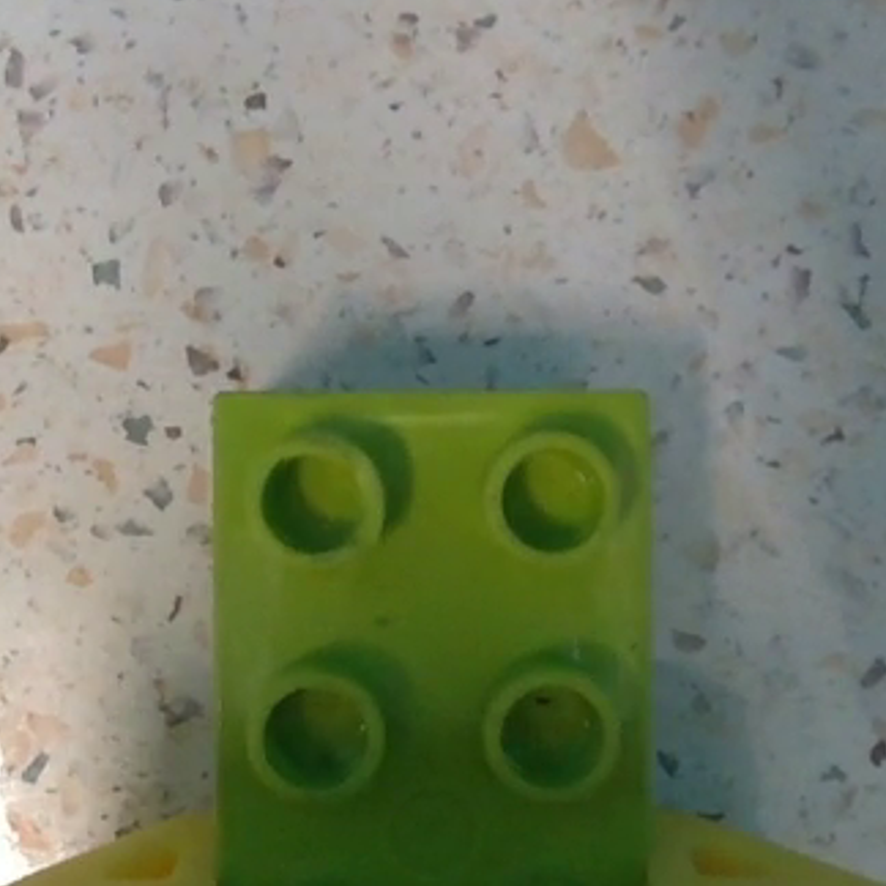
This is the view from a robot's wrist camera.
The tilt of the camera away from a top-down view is 2°.
